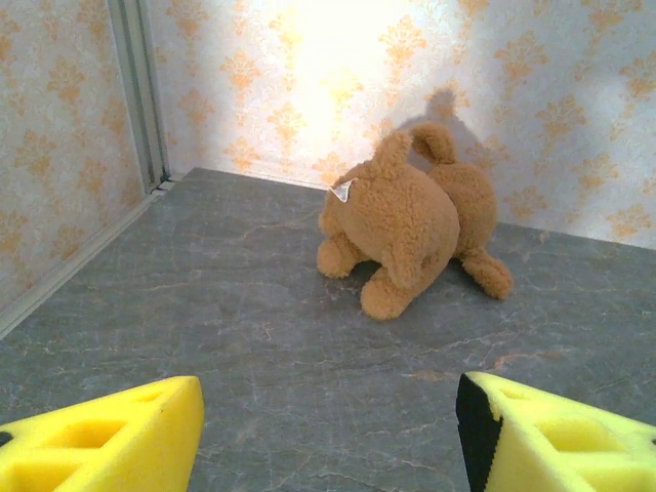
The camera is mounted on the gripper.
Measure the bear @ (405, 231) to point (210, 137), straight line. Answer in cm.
approximately 39 cm
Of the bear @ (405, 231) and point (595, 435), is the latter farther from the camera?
nope
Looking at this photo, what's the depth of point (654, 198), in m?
approximately 0.54 m
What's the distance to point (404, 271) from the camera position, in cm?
approximately 37 cm
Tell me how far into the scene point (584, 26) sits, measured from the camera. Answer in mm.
approximately 451 mm
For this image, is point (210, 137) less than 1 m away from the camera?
yep
